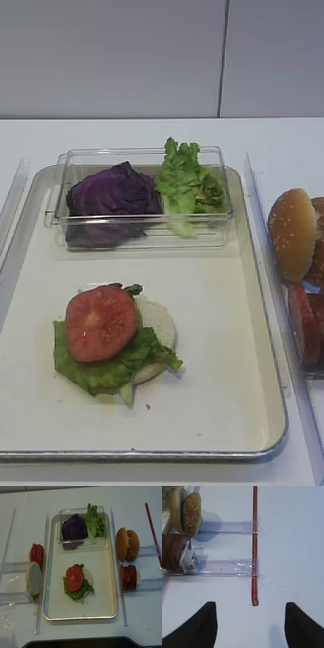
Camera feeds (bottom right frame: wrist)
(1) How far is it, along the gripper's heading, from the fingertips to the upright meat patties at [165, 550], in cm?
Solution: Moving straight along its axis, the tool tip reaches the level of the upright meat patties at [165, 550] after 16.3 cm.
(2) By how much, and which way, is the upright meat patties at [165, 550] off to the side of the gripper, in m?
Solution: Compared with the fingertips, the upright meat patties at [165, 550] sits off to the side by 0.130 m left.
